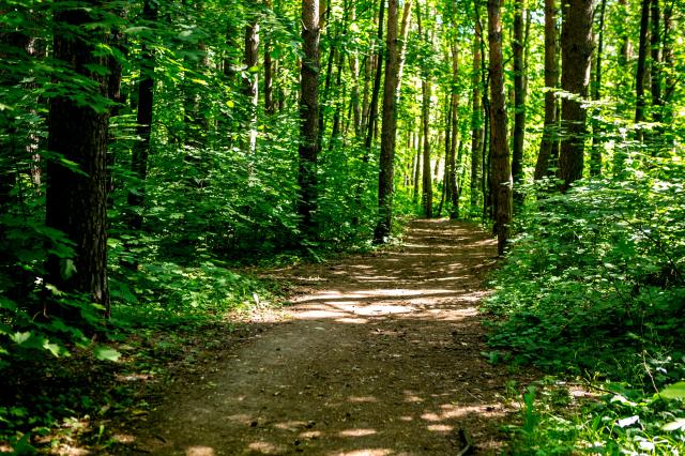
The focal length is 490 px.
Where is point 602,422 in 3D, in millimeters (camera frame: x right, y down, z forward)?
(2232, 1671, 4211)

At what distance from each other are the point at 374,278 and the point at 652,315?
259 inches

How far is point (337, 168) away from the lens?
649 inches

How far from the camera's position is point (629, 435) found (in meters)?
3.74

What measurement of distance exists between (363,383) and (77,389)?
2784 millimetres

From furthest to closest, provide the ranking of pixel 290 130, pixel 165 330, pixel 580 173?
pixel 290 130
pixel 580 173
pixel 165 330

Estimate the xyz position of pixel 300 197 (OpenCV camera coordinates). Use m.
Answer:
(-1.19, -0.86, 13.73)

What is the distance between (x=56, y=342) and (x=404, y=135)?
143 feet

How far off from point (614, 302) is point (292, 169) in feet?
32.4

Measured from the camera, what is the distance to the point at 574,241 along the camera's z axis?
862 cm

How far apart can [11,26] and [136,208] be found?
3.45m

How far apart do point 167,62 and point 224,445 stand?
15.3 feet

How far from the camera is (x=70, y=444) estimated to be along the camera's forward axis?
353cm

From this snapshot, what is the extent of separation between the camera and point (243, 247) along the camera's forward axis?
42.3 ft

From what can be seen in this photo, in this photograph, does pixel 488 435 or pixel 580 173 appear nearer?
pixel 488 435

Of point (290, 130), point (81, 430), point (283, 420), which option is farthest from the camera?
point (290, 130)

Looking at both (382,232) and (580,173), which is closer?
(580,173)

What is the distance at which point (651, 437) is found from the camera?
149 inches

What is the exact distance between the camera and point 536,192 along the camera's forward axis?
1099 cm

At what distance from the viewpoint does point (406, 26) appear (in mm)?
20453

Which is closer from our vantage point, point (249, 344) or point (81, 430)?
point (81, 430)

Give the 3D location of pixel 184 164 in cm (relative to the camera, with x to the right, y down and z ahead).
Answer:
(-335, -135, 1040)

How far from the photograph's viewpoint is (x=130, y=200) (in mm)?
8148
